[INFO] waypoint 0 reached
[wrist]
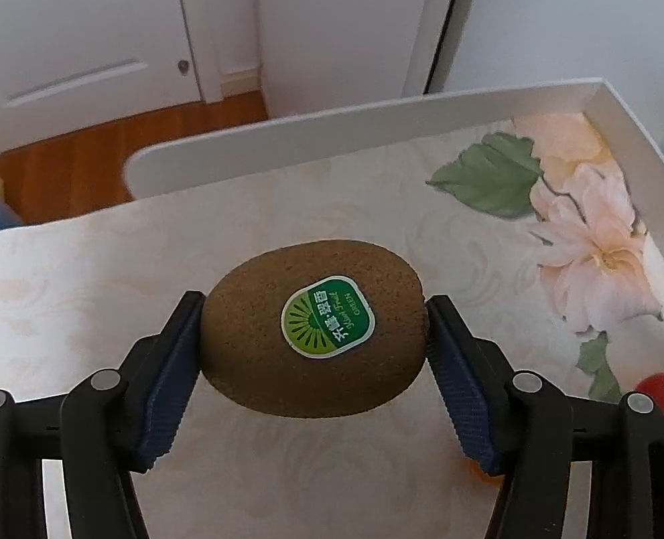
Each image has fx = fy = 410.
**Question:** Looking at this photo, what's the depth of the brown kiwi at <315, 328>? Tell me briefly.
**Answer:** The camera is 94 millimetres from the brown kiwi at <315, 328>.

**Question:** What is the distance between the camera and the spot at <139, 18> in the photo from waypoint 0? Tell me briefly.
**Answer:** Around 818 millimetres.

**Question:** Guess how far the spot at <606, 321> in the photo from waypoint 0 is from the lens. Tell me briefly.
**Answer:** Around 172 millimetres.

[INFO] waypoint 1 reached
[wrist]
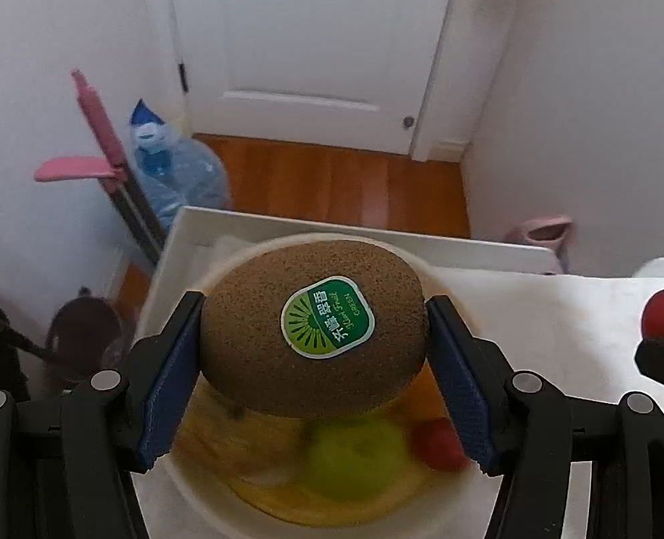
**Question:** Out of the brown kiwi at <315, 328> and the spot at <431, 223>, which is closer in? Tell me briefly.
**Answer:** Closer: the brown kiwi at <315, 328>

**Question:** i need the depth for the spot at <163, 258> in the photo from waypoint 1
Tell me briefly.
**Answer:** Close to 238 millimetres.

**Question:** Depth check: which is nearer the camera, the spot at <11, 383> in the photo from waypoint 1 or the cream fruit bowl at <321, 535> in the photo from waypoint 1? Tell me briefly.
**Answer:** The nearer one is the cream fruit bowl at <321, 535> in the photo from waypoint 1.

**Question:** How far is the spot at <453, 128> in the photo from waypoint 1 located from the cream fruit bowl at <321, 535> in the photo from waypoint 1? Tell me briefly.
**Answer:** I get 1267 millimetres.

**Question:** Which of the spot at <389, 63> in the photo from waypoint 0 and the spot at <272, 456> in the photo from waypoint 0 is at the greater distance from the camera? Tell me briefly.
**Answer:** The spot at <389, 63> in the photo from waypoint 0 is farther.

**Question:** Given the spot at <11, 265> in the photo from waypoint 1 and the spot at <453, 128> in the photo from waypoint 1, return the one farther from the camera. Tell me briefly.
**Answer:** I think the spot at <453, 128> in the photo from waypoint 1.

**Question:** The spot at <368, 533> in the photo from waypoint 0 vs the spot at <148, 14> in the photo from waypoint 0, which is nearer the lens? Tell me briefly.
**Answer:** It's the spot at <368, 533> in the photo from waypoint 0.

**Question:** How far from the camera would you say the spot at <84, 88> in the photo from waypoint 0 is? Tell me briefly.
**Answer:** That's 949 millimetres.

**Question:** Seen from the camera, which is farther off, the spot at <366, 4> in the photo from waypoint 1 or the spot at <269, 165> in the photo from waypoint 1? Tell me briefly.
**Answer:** The spot at <269, 165> in the photo from waypoint 1, it's more distant.

